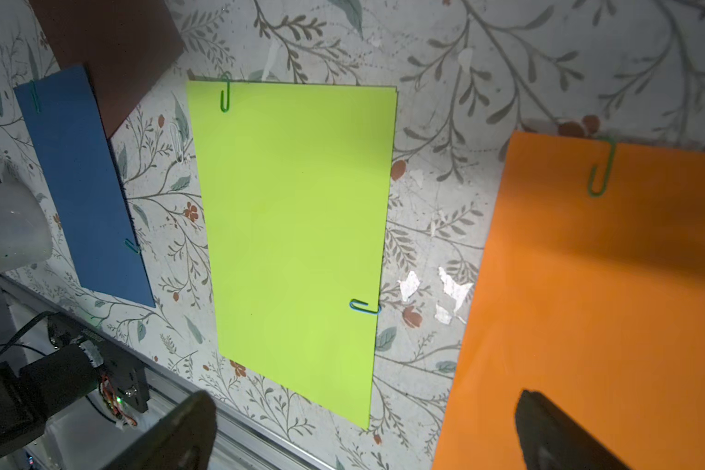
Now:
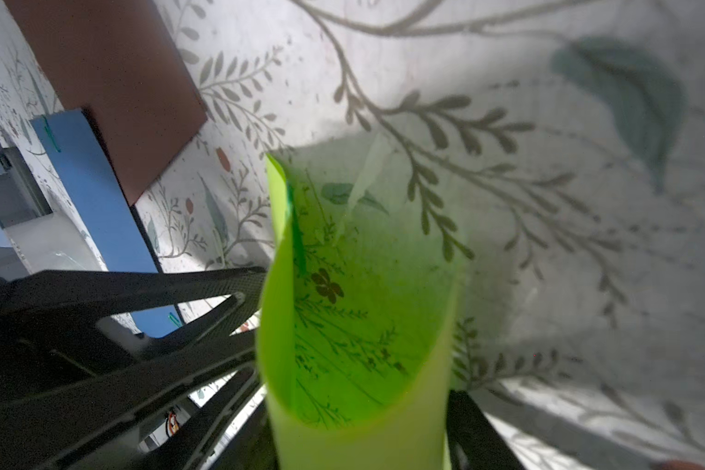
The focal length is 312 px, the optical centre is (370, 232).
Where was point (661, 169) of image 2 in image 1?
[361, 30]
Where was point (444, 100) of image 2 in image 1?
[297, 18]
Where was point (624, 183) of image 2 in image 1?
[354, 39]
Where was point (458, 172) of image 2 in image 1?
[305, 49]
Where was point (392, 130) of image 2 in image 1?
[278, 36]
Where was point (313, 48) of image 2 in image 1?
[244, 2]
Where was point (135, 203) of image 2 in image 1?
[111, 136]
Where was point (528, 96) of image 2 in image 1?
[322, 11]
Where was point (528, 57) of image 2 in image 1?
out of view
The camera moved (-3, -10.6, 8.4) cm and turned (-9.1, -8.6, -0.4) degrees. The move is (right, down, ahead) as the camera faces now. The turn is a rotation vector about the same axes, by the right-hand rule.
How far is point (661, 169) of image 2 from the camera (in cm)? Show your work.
Same point in image 1: (361, 30)
Lens distortion: small, but non-square pixels can throw off triangulation
Depth ≈ 5.2 cm
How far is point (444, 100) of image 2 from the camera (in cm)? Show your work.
Same point in image 1: (297, 18)
Lens distortion: small, but non-square pixels can throw off triangulation
Depth ≈ 6.7 cm
